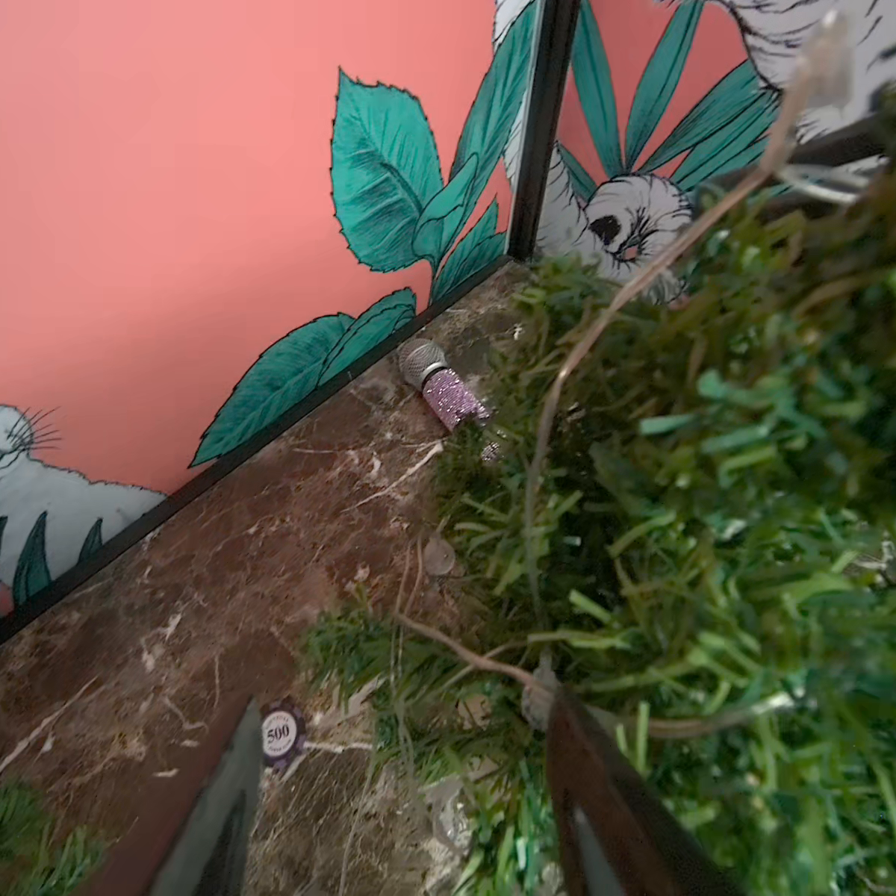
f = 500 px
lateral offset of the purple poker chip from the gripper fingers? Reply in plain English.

The horizontal offset in the image from the tool tip to the purple poker chip is 86 mm to the left.

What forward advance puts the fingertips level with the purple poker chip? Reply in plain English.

To be level with the purple poker chip, the gripper must still advance 175 mm.

